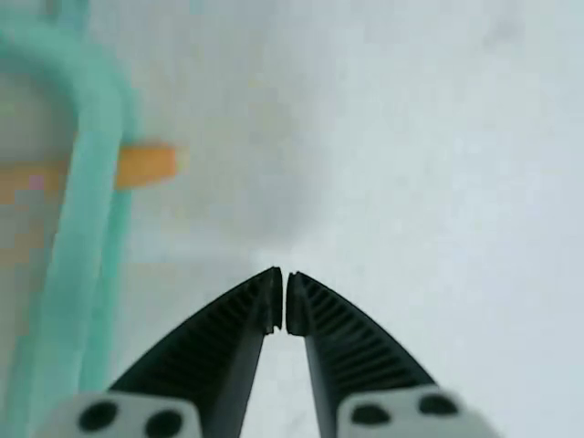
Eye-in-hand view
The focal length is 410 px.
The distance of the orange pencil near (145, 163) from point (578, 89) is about 173 millimeters.
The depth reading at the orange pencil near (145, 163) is 143 millimeters.
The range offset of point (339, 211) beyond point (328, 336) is 60 millimeters.
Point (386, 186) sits 160 millimeters from the camera.
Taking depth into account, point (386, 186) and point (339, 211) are 21 millimeters apart.
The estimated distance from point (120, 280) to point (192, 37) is 89 millimeters.
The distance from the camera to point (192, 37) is 134 millimeters.
